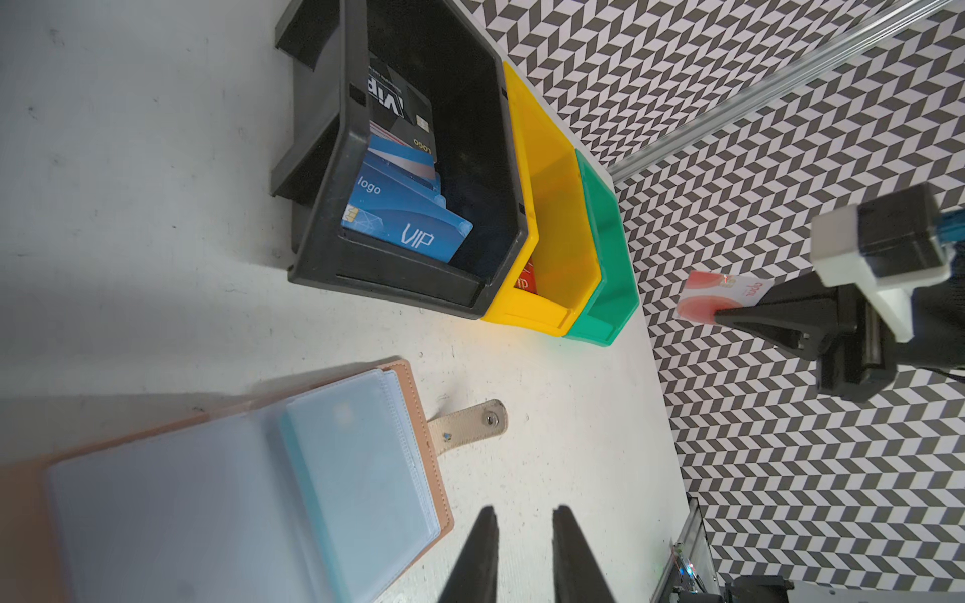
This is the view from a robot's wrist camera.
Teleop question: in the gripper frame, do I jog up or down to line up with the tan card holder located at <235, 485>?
down
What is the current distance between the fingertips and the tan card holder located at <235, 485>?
11.9 centimetres
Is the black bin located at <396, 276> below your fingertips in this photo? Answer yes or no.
no
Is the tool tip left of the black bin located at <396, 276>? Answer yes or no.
no
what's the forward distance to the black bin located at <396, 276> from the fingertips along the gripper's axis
11.2 centimetres
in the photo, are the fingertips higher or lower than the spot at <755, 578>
higher
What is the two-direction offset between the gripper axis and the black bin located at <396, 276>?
6.2 centimetres left, then 2.6 centimetres up
